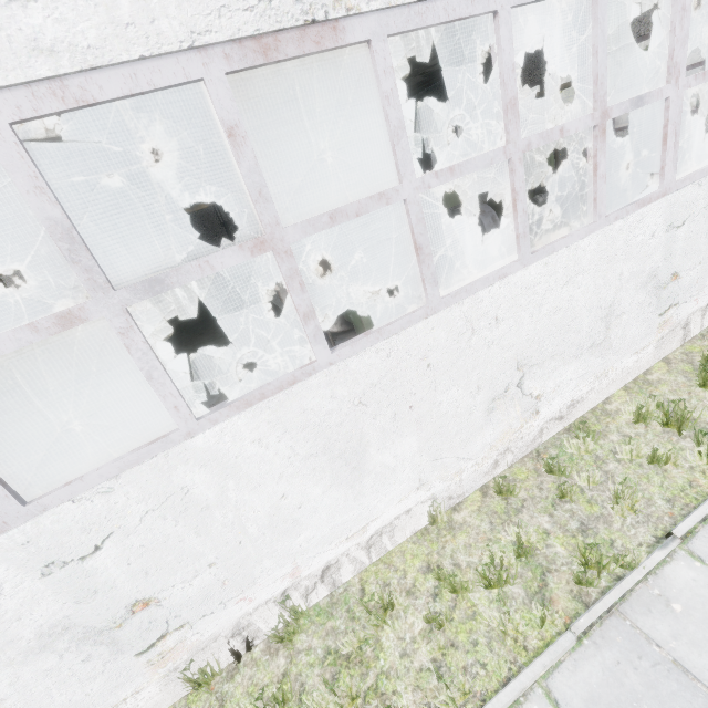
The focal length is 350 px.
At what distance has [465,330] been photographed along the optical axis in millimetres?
3941

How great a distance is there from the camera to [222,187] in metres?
18.4

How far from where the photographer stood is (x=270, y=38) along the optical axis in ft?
8.04

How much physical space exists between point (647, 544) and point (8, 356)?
11.2 meters

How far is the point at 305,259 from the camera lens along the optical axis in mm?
9523

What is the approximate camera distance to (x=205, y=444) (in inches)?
121

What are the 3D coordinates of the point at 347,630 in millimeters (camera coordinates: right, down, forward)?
(-63, 2864, 3674)

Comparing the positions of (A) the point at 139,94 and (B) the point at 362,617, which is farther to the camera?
(B) the point at 362,617

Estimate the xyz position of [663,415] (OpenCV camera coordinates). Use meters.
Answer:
(4.14, 0.82, 4.74)

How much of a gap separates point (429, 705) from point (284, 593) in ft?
5.64

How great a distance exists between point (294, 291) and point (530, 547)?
3.68 meters

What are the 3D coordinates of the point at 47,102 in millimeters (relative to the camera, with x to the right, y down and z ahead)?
(-1811, -1484, 2088)

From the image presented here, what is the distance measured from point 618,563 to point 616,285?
3457mm

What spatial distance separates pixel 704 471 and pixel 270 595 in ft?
17.1

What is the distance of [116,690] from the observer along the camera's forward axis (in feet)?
11.2

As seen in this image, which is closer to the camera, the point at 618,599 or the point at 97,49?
the point at 97,49

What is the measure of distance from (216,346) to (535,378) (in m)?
11.8

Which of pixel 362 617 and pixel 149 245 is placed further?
pixel 149 245

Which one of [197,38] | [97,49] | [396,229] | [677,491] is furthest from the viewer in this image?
[396,229]

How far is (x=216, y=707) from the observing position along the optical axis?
11.8 feet

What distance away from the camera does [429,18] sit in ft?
9.36

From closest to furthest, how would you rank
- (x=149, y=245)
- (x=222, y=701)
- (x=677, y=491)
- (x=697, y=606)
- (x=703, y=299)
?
(x=697, y=606) → (x=222, y=701) → (x=677, y=491) → (x=703, y=299) → (x=149, y=245)

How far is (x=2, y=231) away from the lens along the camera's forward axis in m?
15.4
